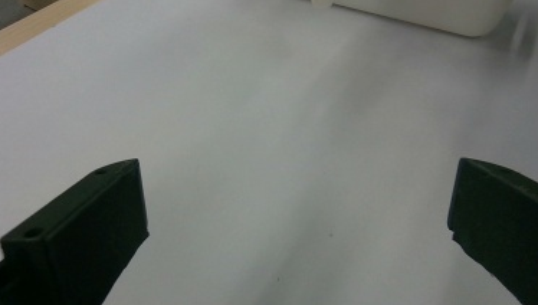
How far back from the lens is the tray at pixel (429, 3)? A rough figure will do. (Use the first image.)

~27 cm

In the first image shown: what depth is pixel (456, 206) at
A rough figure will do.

~9 cm

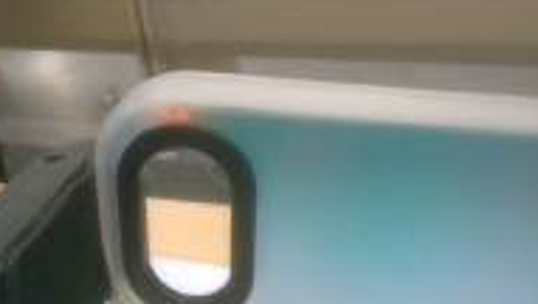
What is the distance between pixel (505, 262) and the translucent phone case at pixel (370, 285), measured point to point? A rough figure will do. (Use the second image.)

~2 cm

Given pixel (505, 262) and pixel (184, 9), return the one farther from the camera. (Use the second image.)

Pixel (184, 9)

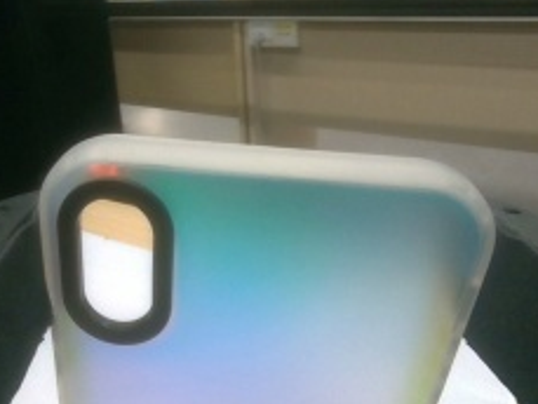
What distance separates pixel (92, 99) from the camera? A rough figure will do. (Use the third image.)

~140 cm

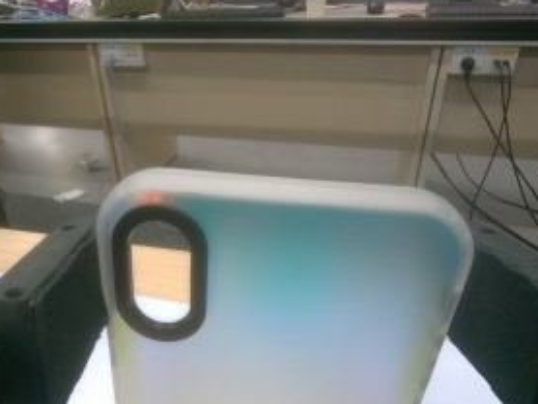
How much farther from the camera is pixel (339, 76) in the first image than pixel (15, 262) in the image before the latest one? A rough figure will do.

19 cm

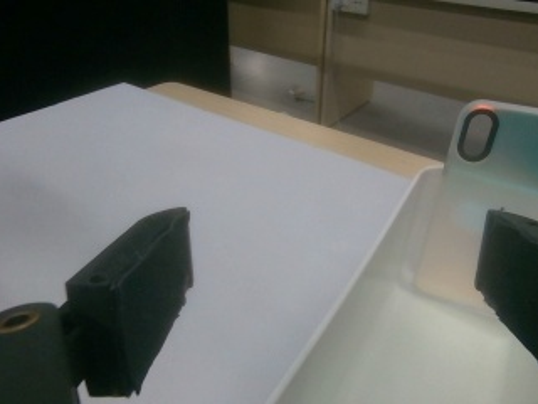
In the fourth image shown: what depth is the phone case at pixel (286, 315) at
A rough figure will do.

~8 cm

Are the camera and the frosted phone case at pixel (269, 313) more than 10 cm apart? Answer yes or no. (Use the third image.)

No

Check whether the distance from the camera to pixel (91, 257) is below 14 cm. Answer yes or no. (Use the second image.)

Yes

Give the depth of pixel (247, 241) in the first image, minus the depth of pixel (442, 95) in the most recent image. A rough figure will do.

-128 cm

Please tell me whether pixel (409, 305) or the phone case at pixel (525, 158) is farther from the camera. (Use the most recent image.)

Pixel (409, 305)

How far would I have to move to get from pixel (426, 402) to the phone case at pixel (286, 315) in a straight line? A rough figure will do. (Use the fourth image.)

~25 cm

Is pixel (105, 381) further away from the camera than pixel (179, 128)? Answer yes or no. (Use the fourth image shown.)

No

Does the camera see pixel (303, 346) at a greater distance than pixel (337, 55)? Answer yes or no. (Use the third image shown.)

No

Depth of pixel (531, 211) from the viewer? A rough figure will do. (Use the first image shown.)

~7 cm

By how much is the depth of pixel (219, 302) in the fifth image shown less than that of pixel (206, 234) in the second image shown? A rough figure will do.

20 cm

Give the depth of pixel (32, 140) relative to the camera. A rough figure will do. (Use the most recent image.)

~49 cm

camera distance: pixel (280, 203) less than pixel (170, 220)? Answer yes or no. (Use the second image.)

Yes

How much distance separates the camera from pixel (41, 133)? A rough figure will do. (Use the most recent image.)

~51 cm

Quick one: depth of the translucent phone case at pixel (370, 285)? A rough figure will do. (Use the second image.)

~8 cm

